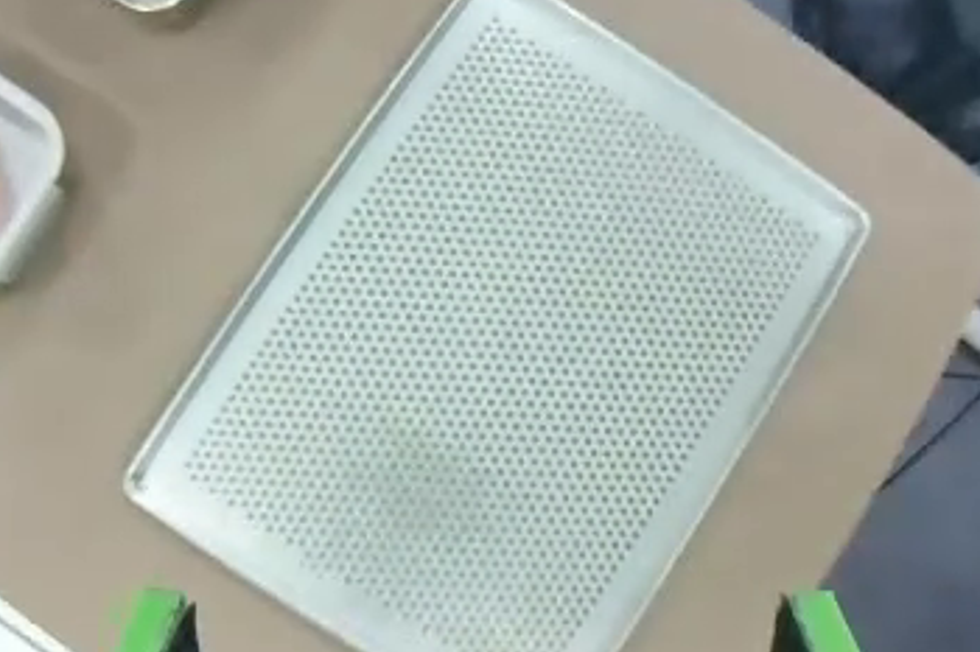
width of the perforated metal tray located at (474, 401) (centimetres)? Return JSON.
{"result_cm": 30.6}
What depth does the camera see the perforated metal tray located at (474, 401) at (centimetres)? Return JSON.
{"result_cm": 61.1}
